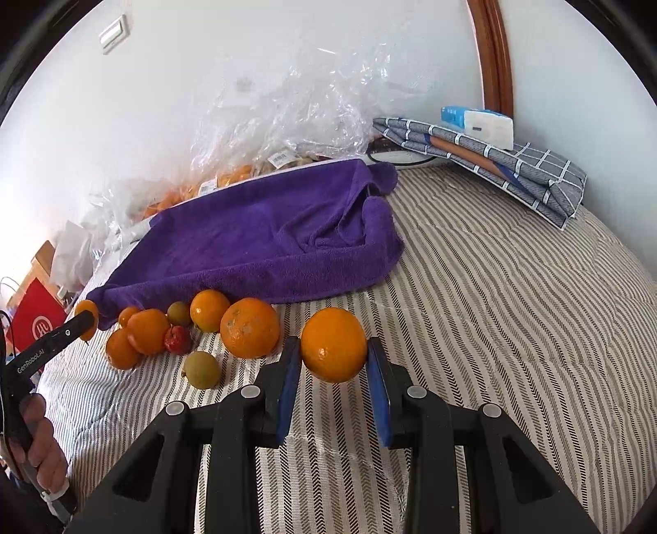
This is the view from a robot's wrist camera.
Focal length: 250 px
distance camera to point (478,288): 16.5 cm.
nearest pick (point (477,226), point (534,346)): Point (534,346).
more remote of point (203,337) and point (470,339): Point (203,337).
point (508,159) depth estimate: 20.7 cm.
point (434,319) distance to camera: 15.6 cm.
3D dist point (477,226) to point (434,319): 12.5 cm.
